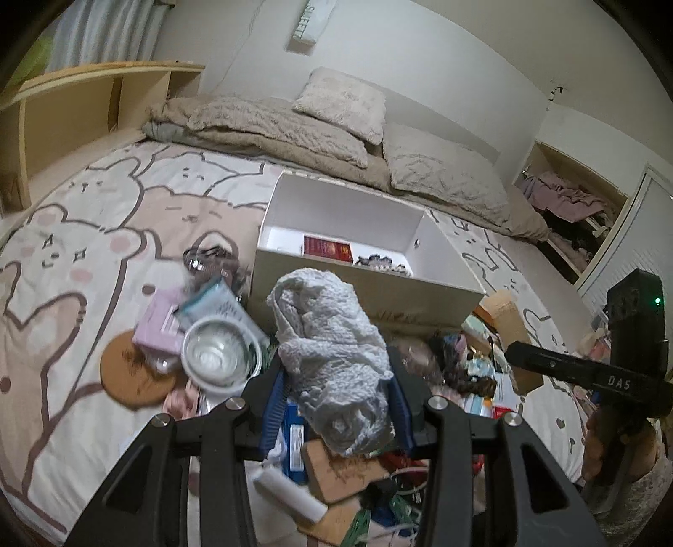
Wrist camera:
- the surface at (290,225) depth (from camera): 50.1 cm
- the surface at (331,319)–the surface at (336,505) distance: 20.6 cm
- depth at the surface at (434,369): 26.7 cm
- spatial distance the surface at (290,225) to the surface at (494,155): 145.7 cm
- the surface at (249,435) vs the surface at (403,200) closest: the surface at (249,435)
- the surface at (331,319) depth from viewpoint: 9.7 cm
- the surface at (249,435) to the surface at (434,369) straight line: 24.8 cm
